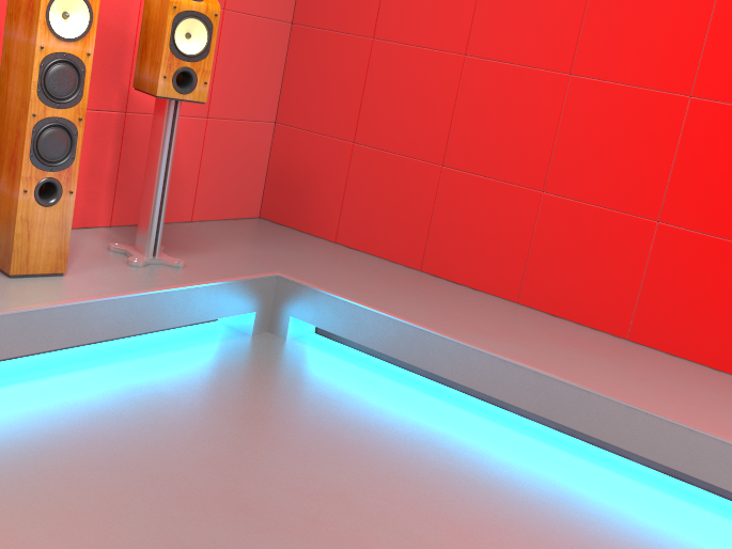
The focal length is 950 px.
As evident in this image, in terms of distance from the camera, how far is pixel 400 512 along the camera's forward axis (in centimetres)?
260

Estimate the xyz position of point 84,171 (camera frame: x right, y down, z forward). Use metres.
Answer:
(-1.16, -0.43, 3.89)

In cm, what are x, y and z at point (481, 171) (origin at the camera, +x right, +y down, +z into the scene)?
(51, -46, 419)

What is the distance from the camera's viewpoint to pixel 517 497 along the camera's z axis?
9.32 ft

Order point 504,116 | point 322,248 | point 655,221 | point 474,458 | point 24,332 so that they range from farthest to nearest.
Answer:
point 322,248 → point 504,116 → point 655,221 → point 474,458 → point 24,332

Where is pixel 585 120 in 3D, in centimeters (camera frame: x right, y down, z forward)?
(90, -64, 391)

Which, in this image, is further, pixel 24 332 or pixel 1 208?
pixel 1 208

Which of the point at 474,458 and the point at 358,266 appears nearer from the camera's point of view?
the point at 474,458

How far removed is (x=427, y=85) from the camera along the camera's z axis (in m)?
4.30

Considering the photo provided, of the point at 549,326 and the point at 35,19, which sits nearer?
the point at 35,19

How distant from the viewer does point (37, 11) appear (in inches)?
115

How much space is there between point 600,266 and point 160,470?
212 centimetres

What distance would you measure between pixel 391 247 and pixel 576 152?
1.00 meters

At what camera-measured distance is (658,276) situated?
150 inches

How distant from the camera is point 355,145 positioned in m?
4.55

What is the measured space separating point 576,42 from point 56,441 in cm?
257

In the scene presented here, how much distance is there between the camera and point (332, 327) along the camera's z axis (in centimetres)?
372

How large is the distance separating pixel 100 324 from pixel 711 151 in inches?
92.3

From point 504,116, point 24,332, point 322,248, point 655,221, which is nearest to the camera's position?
point 24,332

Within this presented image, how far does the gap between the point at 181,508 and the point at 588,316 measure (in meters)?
2.15

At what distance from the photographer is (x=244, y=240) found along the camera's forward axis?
4328 mm

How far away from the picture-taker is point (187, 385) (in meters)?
3.19

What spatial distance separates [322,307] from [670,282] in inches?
54.4
